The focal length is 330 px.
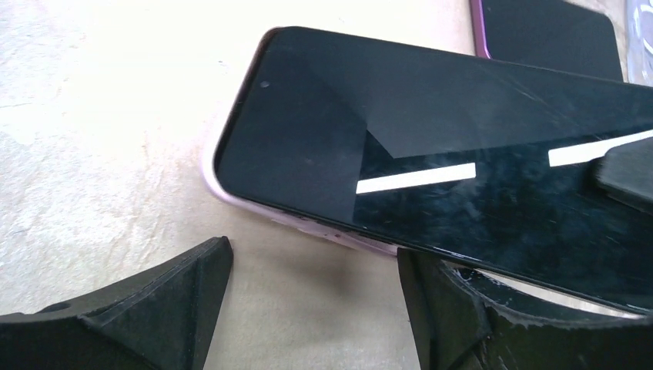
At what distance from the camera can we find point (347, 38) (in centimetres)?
12.0

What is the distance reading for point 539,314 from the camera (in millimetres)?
64

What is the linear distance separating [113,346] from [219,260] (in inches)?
2.63

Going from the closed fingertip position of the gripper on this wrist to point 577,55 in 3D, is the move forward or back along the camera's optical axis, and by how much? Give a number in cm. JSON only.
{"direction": "forward", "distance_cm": 10.4}

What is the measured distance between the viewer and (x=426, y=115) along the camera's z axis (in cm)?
10.7

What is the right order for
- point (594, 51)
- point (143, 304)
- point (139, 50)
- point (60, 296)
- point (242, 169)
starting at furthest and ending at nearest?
1. point (594, 51)
2. point (139, 50)
3. point (60, 296)
4. point (242, 169)
5. point (143, 304)

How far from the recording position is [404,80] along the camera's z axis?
11.2 centimetres

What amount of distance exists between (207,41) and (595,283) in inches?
7.26

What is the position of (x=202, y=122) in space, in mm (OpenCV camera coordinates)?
(-62, -31, 158)

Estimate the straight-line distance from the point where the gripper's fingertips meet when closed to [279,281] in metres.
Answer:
0.027

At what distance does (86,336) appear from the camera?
6.2 centimetres

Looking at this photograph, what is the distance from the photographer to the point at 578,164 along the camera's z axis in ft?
0.319

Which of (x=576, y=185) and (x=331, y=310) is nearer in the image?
(x=576, y=185)

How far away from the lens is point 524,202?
96mm

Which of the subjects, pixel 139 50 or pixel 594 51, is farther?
pixel 594 51

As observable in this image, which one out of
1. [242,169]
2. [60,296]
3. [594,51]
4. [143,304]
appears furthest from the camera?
[594,51]

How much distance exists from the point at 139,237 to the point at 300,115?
9.0cm

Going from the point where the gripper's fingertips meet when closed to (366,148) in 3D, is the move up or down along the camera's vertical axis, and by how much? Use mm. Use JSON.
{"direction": "up", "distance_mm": 38}

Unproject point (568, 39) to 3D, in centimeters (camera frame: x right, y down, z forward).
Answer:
(18.3, -11.4, 25.2)

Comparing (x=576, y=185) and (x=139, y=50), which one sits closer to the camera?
(x=576, y=185)

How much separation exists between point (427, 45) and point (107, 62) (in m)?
0.180

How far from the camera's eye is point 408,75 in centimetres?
11.2

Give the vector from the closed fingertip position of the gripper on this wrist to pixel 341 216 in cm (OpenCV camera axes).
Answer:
(1.1, -1.6, -4.8)

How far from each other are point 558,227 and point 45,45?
0.208 metres

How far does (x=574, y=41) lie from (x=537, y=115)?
0.707 ft

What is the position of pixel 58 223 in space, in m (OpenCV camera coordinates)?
(-0.111, 0.014, 0.132)

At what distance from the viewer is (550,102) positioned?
10.4 centimetres
